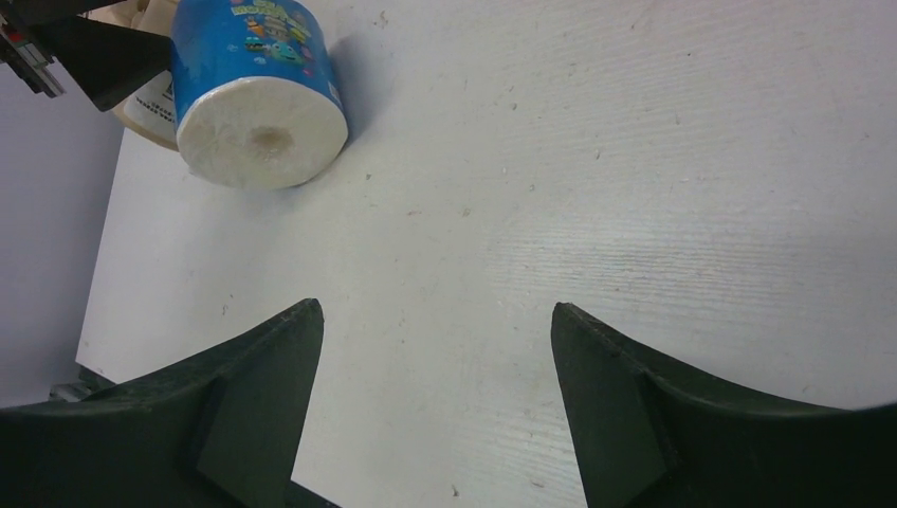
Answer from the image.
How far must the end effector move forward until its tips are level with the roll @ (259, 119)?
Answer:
178 mm
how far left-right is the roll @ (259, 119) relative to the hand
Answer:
118 mm to the left
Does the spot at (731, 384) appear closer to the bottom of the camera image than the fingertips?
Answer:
yes
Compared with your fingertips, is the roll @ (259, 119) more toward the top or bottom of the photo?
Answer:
top
